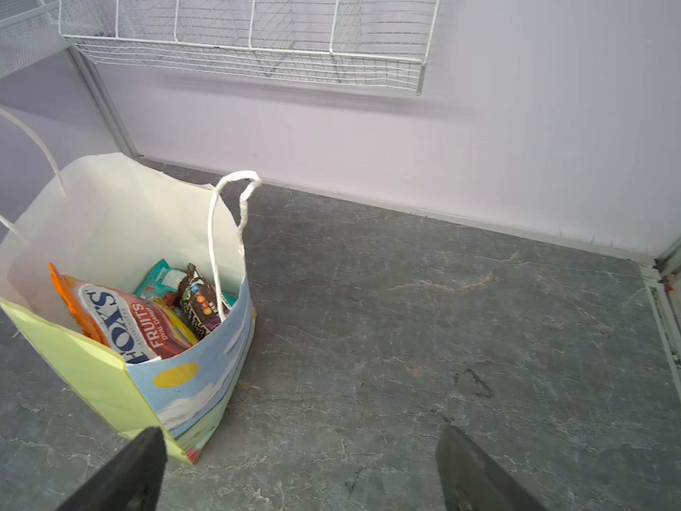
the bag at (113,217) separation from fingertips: 12.7 inches
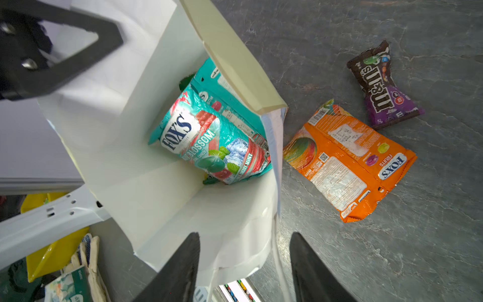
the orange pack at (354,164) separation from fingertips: 9.0 inches
